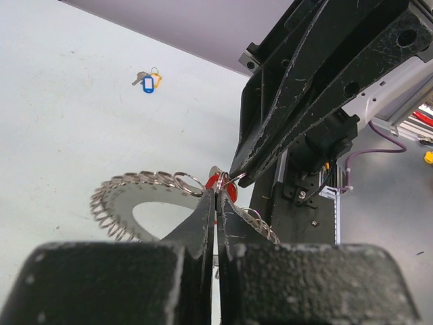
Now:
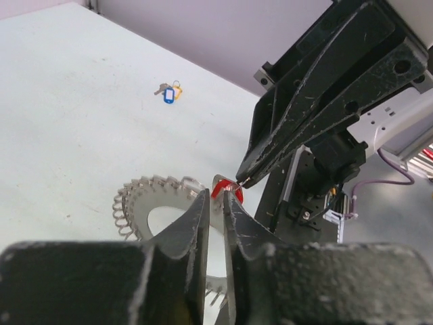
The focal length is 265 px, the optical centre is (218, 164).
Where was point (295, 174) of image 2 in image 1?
[287, 153]
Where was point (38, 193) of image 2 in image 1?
[22, 208]
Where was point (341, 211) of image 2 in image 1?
[335, 185]
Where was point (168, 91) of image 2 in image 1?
[146, 79]
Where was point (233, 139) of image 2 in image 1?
[220, 124]
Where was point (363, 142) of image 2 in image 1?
[354, 115]
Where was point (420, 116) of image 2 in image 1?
[411, 83]
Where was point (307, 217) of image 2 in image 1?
[303, 197]
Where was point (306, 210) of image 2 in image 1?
[302, 189]
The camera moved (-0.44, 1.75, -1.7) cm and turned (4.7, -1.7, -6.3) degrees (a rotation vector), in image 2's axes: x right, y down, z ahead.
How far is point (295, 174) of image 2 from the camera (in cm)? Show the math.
Match in image 1: (287, 153)
Lens distortion: small
With the camera's turn undone = (287, 153) rotated by (-4.7, 1.7, 6.3) degrees = (295, 183)
Shift in y = 183 - 174 = 9 px, too small to triangulate
Depth by eye: about 54.9 cm
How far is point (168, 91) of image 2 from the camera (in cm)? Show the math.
Match in image 1: (146, 79)
Lens distortion: small
With the camera's turn undone = (146, 79) rotated by (-4.7, 1.7, 6.3) degrees = (164, 96)
Shift in y = 96 - 91 = 5 px, too small to triangulate
Depth by eye: about 61.9 cm
